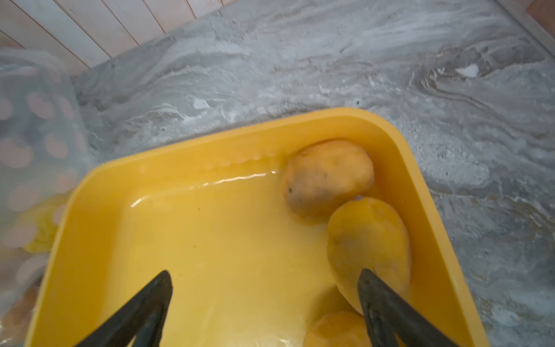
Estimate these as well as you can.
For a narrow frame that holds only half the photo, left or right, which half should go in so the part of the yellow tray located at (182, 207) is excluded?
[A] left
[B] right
B
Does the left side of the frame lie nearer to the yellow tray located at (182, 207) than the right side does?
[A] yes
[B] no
A
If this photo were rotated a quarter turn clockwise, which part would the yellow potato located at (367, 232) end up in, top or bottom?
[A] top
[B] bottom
B
